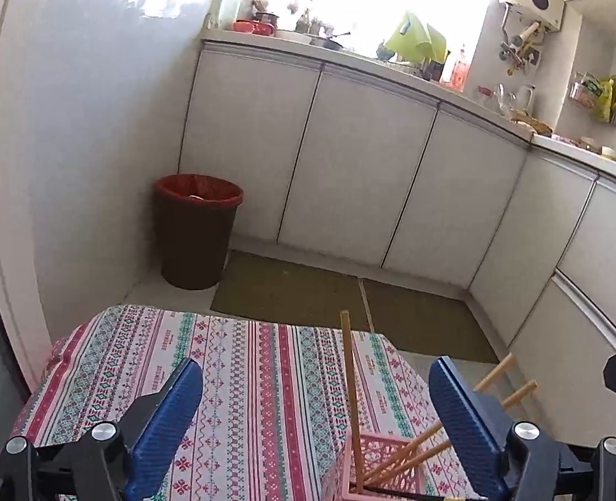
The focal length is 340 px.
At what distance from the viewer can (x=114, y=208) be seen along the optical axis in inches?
27.78

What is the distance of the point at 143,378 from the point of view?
38.1cm

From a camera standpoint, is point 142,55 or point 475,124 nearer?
point 142,55

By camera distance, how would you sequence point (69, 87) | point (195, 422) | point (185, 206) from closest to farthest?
point (195, 422) < point (69, 87) < point (185, 206)

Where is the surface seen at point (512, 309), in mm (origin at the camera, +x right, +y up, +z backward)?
(701, -191, -1002)

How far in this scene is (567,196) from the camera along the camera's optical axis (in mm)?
819

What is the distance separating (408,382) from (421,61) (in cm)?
135.7

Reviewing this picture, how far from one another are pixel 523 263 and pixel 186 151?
1.217m

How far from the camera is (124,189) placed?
2.405 feet

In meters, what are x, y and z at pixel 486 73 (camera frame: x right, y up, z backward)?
(0.902, 0.928, -1.395)

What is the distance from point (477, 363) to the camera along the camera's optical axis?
100.5 centimetres

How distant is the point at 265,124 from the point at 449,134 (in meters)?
0.619

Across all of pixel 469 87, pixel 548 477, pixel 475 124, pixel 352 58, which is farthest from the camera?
pixel 469 87

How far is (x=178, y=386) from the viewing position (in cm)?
9.6

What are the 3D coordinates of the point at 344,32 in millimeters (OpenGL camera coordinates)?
(168, 1073, -1412)

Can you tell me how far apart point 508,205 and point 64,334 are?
1446 mm

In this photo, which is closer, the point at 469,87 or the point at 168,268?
the point at 168,268

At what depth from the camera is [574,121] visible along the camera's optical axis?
116.3 centimetres

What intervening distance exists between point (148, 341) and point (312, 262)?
88.7 centimetres

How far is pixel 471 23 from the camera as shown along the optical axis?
132.9cm

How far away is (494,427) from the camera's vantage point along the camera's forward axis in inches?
2.70

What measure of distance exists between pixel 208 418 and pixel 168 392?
32.0 centimetres

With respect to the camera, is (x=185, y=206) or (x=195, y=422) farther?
(x=185, y=206)
